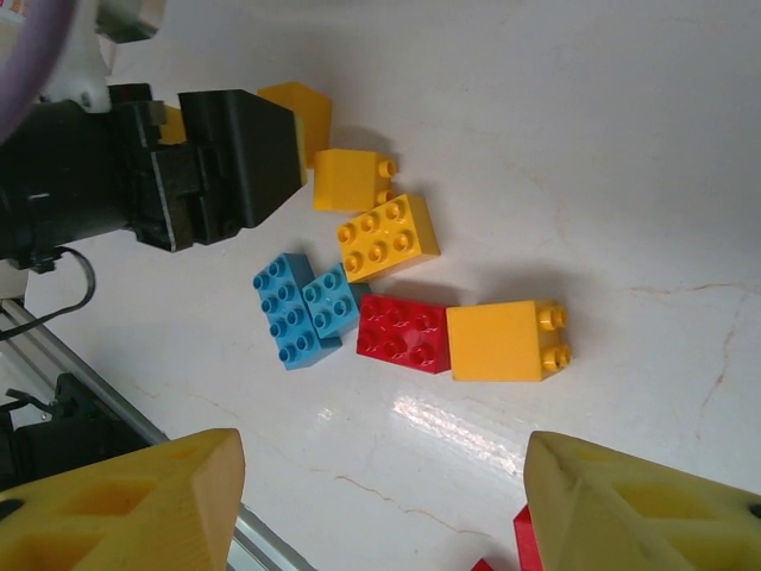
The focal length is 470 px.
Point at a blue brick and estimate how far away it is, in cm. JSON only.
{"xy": [334, 300], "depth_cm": 25.5}
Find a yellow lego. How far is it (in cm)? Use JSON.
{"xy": [501, 342], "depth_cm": 18.8}
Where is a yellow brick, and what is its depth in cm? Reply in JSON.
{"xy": [392, 237], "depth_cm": 23.0}
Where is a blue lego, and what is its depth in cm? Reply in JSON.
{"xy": [278, 284], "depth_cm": 28.0}
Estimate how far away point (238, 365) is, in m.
0.33
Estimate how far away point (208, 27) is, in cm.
35.9
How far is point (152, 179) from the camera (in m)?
0.19
